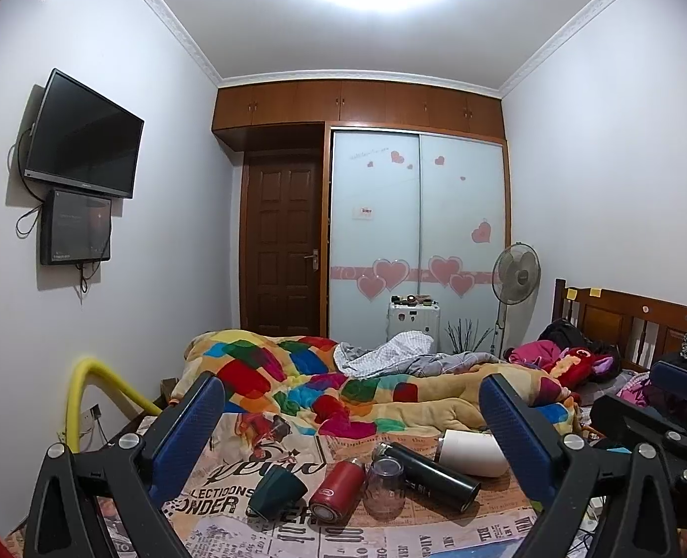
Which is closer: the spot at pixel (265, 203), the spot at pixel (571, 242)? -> spot at pixel (571, 242)
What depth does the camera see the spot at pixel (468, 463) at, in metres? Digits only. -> 0.43
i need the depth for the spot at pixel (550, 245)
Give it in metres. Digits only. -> 1.70
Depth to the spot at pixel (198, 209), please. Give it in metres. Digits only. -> 2.21
